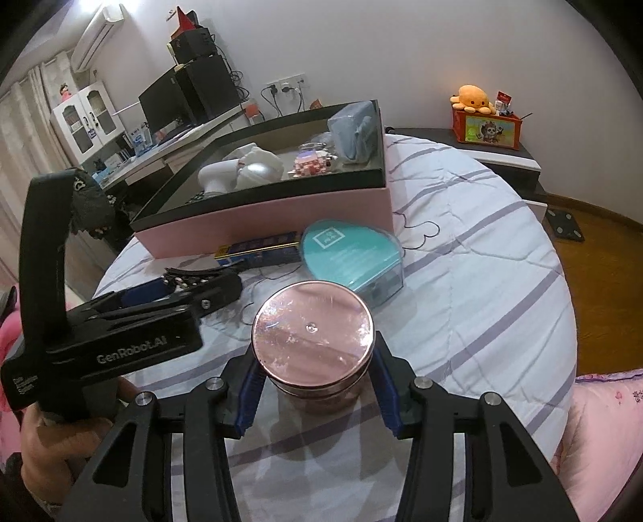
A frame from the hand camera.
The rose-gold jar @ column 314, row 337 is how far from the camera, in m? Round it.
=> approx. 0.09 m
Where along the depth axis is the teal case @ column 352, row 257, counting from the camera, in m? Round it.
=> approx. 0.14 m
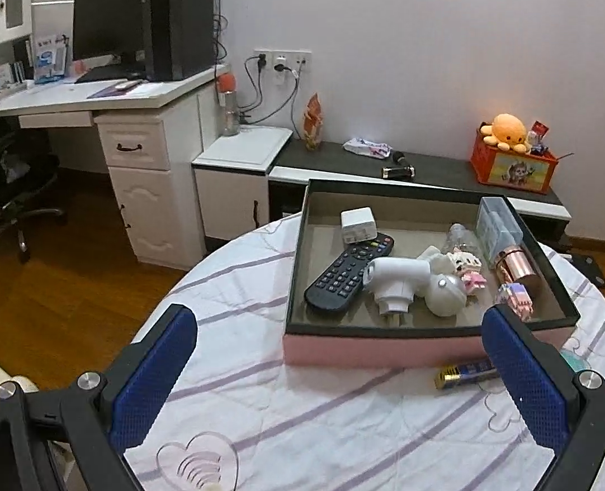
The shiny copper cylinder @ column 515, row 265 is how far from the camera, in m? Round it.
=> approx. 0.33 m
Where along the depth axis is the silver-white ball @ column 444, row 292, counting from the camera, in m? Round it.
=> approx. 0.31 m
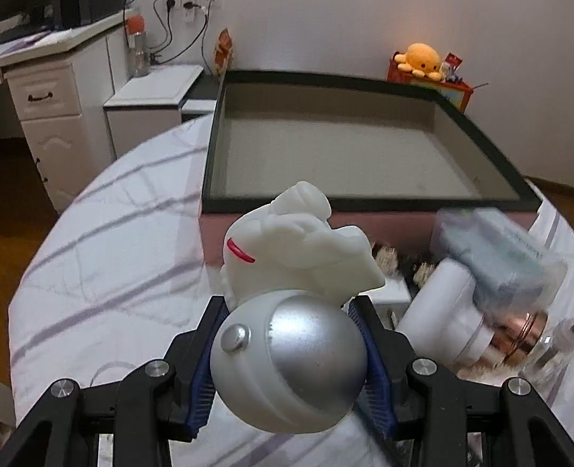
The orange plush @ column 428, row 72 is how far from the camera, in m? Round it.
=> approx. 1.09 m
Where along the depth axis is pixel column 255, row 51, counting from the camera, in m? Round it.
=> approx. 1.24 m
